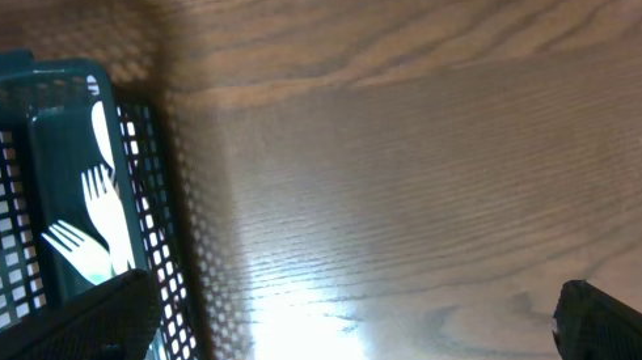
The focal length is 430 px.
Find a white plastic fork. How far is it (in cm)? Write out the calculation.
Pixel: (79, 248)
Edge pixels: (70, 262), (93, 239)
Size in pixels = √((93 - 70)² + (262 - 239)²) = 33 px
Real size ≈ 2.5 cm
Distance = focal length · real size / size in pixels = 430 · 2.5 / 33 = 32.6 cm
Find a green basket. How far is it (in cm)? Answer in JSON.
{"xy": [18, 148], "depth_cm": 31.1}
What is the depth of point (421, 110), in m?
0.321
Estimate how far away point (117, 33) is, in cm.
32.2
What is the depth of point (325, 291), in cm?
33.0
